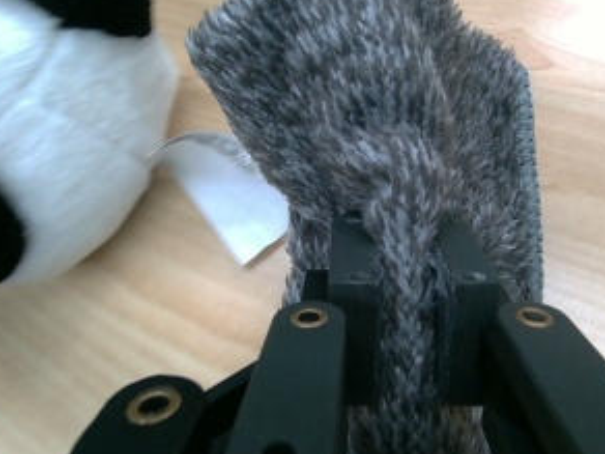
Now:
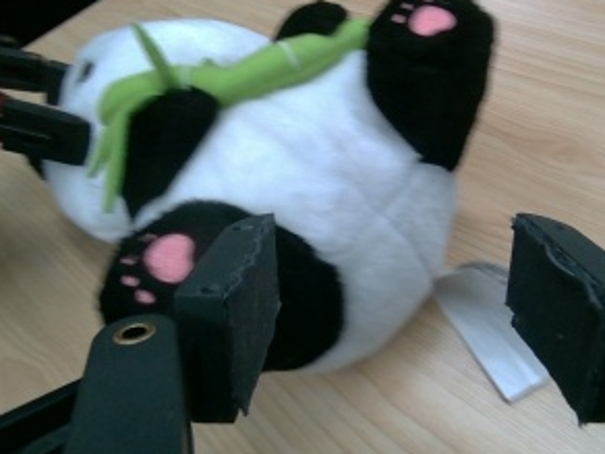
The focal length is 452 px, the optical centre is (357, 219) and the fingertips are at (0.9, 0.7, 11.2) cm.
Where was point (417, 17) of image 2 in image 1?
out of view
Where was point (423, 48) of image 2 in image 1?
out of view
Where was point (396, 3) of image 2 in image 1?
out of view
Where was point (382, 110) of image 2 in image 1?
out of view
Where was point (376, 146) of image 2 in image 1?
out of view
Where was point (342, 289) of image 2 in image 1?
out of view
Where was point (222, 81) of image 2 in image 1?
out of view
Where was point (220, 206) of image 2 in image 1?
out of view
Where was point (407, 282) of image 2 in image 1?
[91, 166]
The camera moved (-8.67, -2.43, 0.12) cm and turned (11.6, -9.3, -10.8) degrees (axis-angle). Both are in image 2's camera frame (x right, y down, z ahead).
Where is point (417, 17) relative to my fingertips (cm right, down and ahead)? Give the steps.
In image 1: out of view, so can't triangulate
Estimated depth ≈ 15.6 cm
Right of the camera = (x − centre x) × depth ÷ focal length = (417 − 357) × 15.6 ÷ 452 = 2.1 cm
Down from the camera = (y − centre y) × depth ÷ focal length = (17 − 219) × 15.6 ÷ 452 = -7.0 cm
Offset = (right, down, depth) − fingertips = (2.1, -7.0, 15.6) − (0.9, 0.7, 11.2) = (1.2, -7.7, 4.4) cm
Between the fingers? no
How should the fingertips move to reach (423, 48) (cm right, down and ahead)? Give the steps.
In image 1: out of view, so can't triangulate
Estimated depth ≈ 15.3 cm
Right of the camera = (x − centre x) × depth ÷ focal length = (423 − 357) × 15.3 ÷ 452 = 2.2 cm
Down from the camera = (y − centre y) × depth ÷ focal length = (48 − 219) × 15.3 ÷ 452 = -5.8 cm
Offset = (right, down, depth) − fingertips = (2.2, -5.8, 15.3) − (0.9, 0.7, 11.2) = (1.3, -6.5, 4.1) cm
Between the fingers? no
